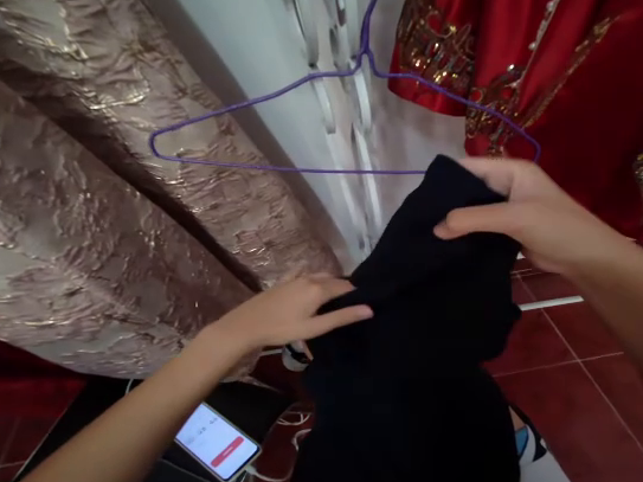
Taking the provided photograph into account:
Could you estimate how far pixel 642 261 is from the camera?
0.189 meters

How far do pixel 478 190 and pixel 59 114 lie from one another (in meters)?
0.431

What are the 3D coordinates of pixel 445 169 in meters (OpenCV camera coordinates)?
(0.071, -0.053, 0.209)

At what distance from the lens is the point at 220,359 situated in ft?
1.053

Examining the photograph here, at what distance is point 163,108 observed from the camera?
0.449 meters

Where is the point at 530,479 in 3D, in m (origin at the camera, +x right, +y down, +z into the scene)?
(0.213, 0.323, 0.327)

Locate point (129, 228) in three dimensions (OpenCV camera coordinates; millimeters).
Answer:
(-208, -15, 458)

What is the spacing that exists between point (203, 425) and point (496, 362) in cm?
74.3

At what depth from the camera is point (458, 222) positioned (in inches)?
8.18

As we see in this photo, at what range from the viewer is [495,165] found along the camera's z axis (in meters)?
0.224

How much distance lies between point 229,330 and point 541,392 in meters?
1.043

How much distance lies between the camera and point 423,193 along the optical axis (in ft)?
0.716

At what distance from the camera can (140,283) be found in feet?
1.532

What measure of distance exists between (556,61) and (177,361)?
50.0 centimetres

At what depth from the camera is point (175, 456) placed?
581mm

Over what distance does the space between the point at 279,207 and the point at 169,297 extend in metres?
0.236

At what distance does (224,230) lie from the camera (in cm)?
59.1
